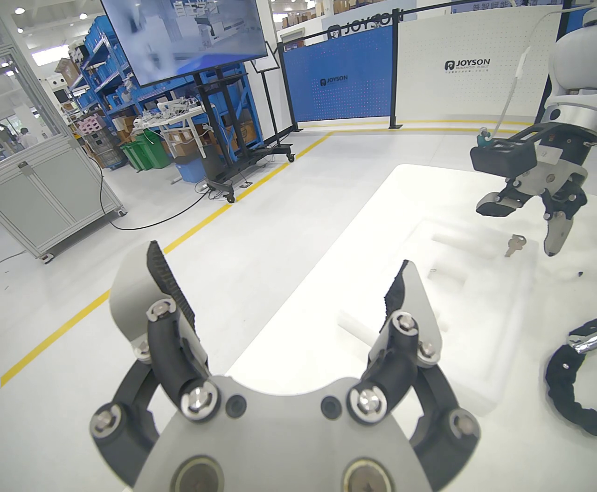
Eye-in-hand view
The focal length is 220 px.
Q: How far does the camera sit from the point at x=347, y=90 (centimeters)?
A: 287.2
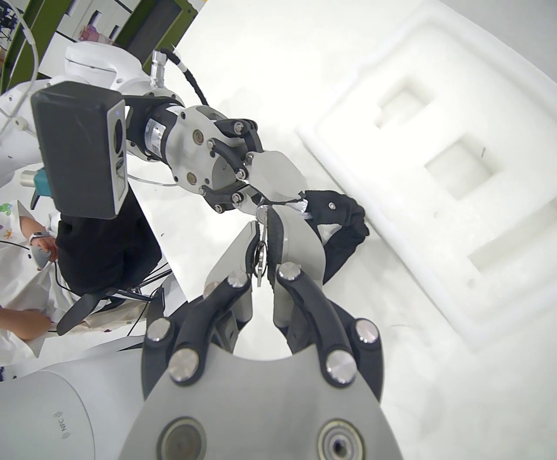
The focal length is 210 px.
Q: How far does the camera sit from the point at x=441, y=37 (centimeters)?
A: 19.6
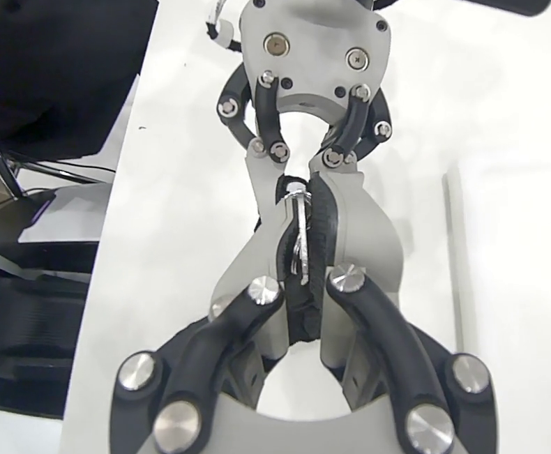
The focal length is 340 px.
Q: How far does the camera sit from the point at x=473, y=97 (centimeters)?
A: 31.0
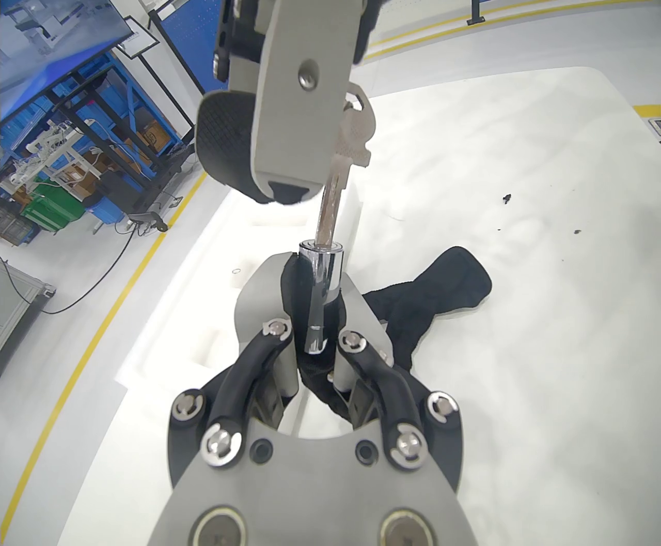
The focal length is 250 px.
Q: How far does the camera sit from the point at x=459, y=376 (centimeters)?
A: 19.3
